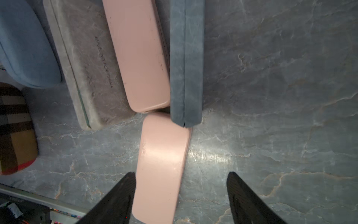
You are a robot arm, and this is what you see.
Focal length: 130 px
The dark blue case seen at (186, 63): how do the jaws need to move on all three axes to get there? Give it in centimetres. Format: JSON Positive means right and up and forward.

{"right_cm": 0.5, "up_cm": 7.0, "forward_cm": 6.5}

